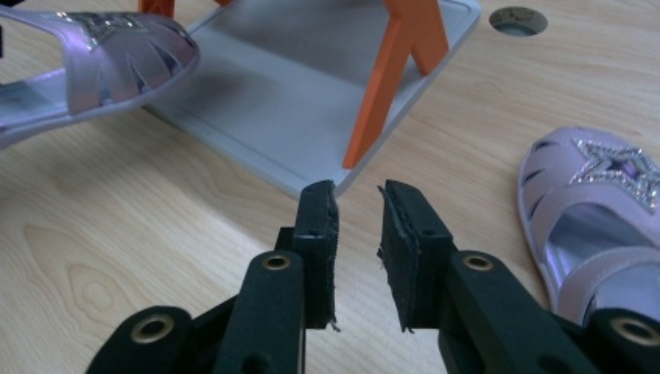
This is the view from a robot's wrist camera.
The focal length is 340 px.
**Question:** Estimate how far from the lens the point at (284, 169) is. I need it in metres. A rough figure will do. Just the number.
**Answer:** 0.23

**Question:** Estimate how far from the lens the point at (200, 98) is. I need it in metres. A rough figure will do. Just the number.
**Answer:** 0.28

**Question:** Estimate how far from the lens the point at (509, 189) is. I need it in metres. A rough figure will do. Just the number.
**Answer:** 0.21

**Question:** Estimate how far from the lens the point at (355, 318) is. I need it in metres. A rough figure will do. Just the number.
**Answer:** 0.18

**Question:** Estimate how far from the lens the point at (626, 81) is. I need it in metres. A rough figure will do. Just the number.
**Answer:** 0.25

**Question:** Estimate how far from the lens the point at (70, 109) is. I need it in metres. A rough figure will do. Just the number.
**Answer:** 0.20

